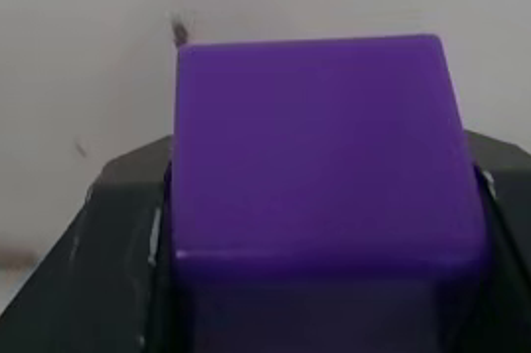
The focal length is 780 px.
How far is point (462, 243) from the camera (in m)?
0.067
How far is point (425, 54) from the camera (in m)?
0.082
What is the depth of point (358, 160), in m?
0.073
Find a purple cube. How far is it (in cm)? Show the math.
Pixel: (324, 158)
Edge pixels: (173, 217), (480, 204)
Span in pixels = sqrt((480 - 173)^2 + (217 - 204)^2) = 307 px
Physical span ≈ 2.8 cm
Depth = focal length * physical span / span in pixels = 780 * 2.8 / 307 = 7.1 cm
